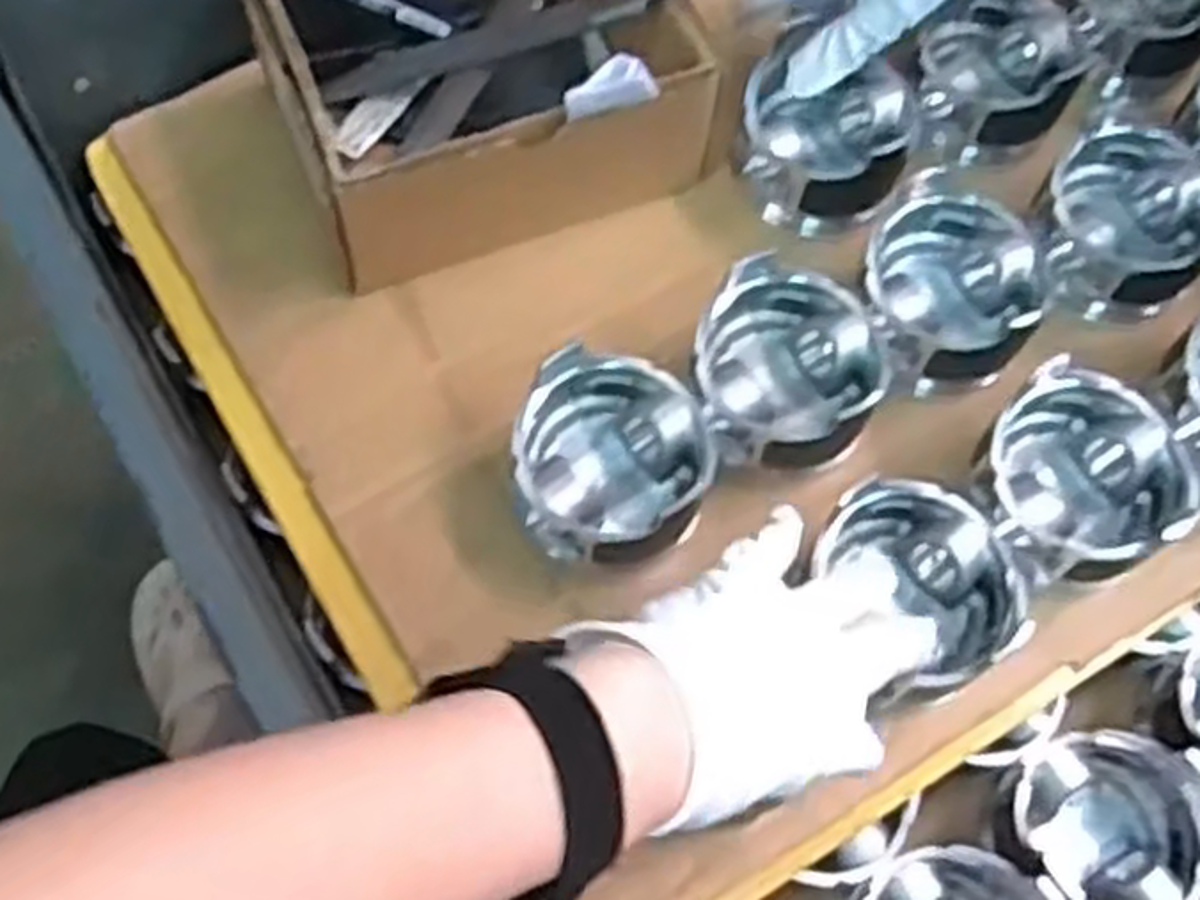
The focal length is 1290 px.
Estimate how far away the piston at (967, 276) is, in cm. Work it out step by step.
Edge pixels: (953, 186), (953, 386)
Actual span ≈ 9.7 cm
Apparent span = 386 − 186 = 200 px
Distance = focal length × actual span / apparent span = 1290 × 9.7 / 200 = 62.6 cm
